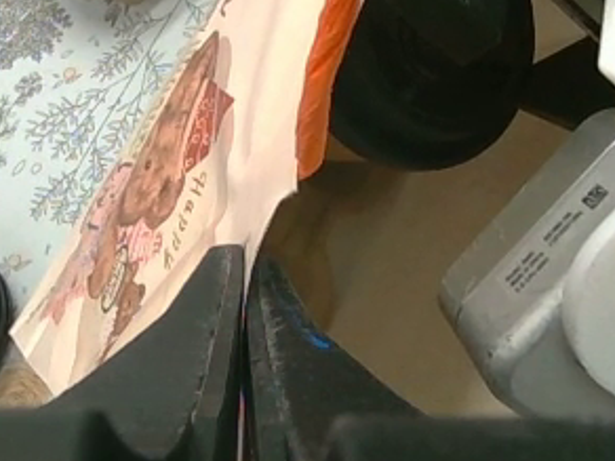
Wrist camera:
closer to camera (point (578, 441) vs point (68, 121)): point (578, 441)
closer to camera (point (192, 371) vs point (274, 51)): point (192, 371)
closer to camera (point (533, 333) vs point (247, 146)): point (533, 333)
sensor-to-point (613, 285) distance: 4 in
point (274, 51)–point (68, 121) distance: 14 in
